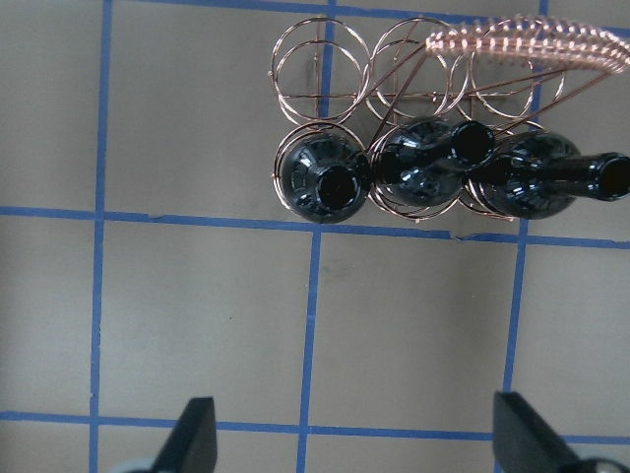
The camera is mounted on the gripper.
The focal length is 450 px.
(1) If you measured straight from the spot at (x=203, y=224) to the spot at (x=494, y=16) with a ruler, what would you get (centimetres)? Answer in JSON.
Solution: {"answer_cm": 39.7}
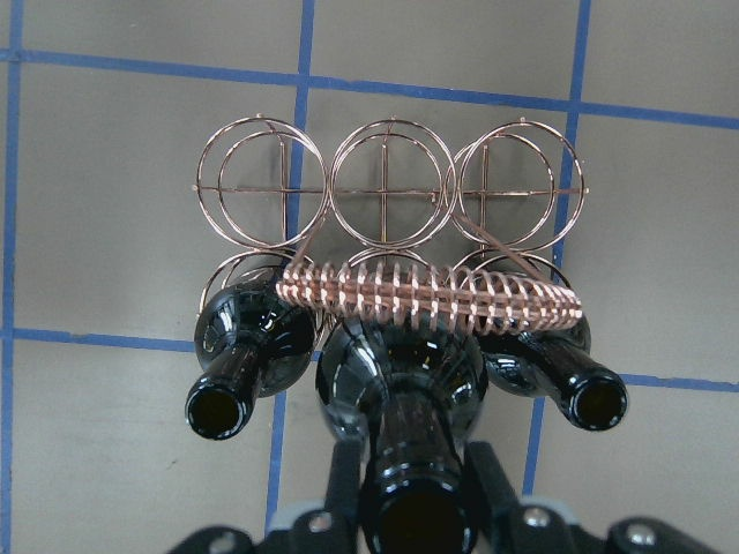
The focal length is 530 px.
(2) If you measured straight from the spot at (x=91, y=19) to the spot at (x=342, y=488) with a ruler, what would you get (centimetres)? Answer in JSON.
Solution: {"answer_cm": 47.0}
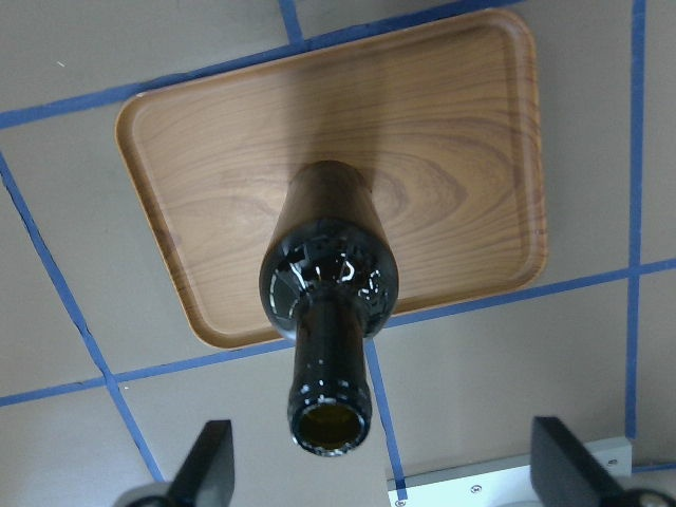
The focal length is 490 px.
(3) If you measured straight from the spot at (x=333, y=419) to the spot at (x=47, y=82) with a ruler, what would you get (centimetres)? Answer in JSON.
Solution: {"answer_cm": 33.2}
